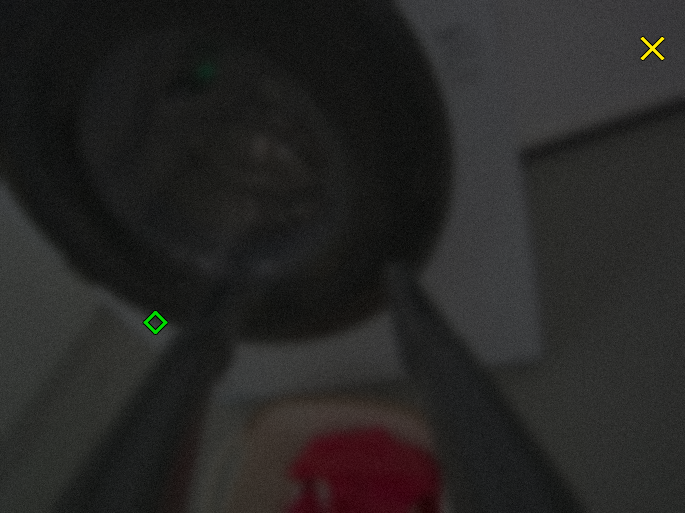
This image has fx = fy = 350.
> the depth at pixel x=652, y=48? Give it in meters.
about 0.813 m
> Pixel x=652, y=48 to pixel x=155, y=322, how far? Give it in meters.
about 1.198 m
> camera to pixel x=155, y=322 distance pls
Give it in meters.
about 0.566 m
